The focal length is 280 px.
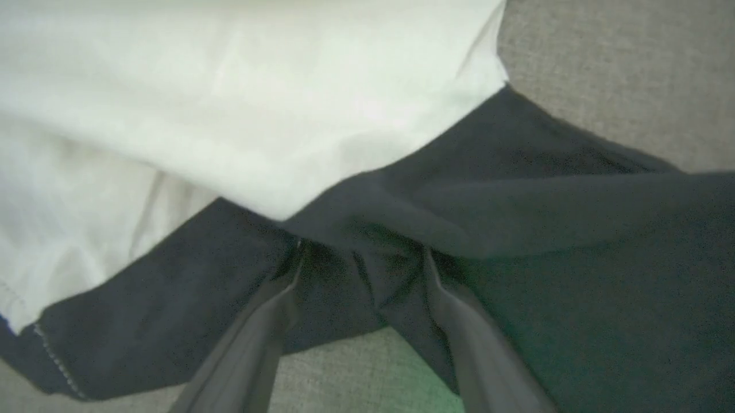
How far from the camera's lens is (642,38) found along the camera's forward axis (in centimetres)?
8.1
